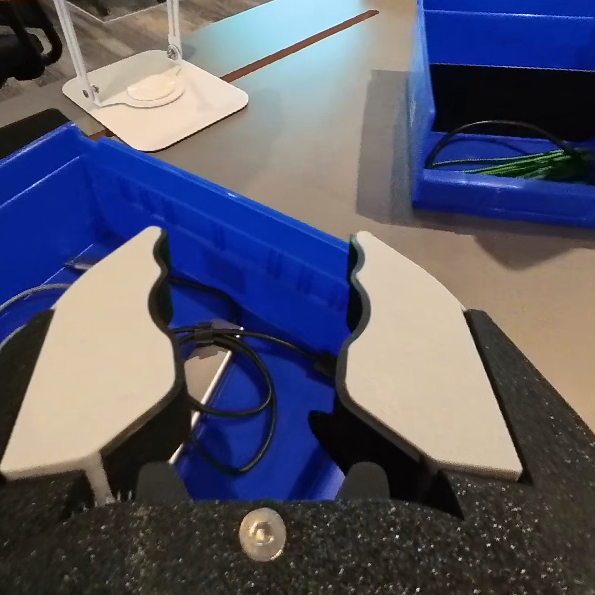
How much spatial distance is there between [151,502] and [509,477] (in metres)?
0.052

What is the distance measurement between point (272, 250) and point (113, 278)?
0.508 feet

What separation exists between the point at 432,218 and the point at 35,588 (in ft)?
1.251

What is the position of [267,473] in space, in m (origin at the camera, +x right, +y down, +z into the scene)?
(-0.021, 0.103, 0.246)

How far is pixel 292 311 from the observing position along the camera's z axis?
0.903 feet

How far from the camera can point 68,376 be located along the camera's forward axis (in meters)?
0.072

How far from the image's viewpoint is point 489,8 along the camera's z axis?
45.1 centimetres

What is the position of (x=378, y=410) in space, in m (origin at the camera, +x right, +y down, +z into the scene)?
(0.013, 0.019, 0.072)

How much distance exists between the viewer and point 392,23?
625mm

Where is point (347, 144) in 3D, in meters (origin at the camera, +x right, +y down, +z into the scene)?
(0.052, -0.174, 0.437)

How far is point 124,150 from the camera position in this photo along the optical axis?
0.258 m

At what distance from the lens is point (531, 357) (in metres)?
0.302

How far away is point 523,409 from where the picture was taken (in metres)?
0.074

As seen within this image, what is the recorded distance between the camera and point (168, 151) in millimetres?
421

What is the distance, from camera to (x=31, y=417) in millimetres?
64
